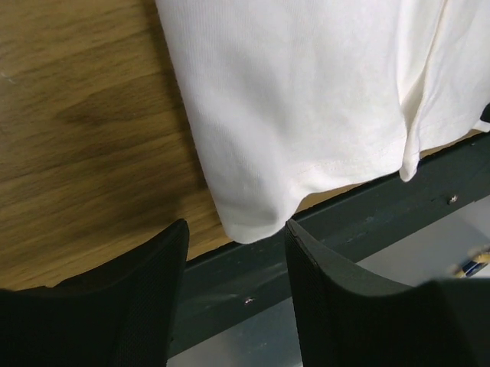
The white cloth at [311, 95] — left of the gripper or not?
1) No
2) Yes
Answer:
1)
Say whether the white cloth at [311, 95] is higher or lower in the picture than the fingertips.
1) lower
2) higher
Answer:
2)
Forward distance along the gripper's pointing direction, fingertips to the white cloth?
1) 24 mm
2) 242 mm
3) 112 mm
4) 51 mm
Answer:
1)
